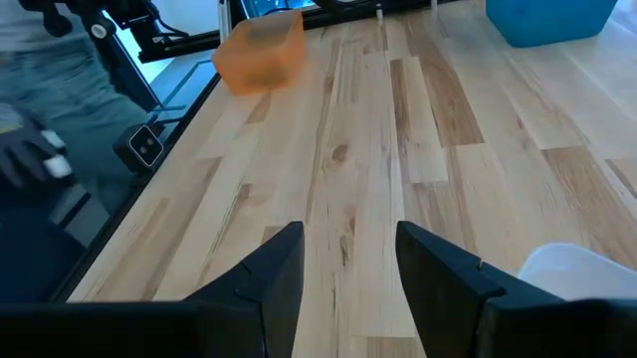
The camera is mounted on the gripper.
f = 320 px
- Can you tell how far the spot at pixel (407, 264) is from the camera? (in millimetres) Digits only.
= 93
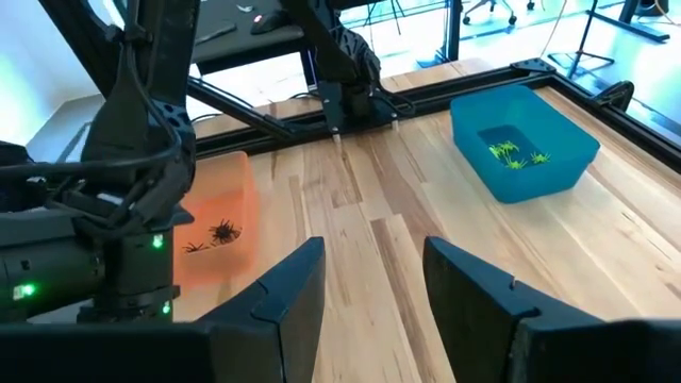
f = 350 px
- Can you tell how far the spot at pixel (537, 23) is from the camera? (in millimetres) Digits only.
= 3128
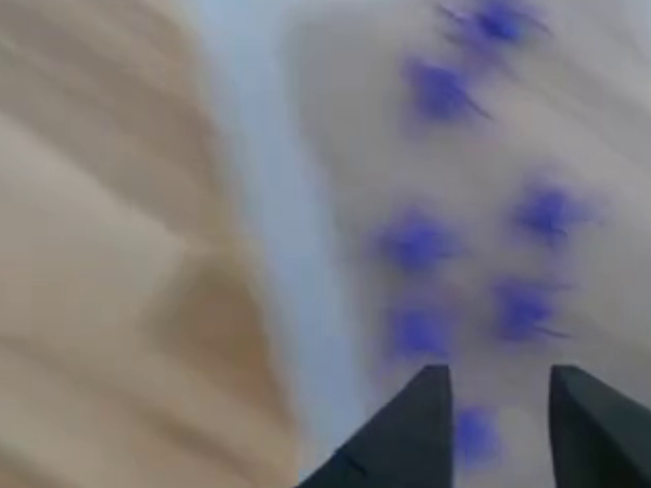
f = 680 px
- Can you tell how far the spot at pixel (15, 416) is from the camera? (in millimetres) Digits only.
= 232
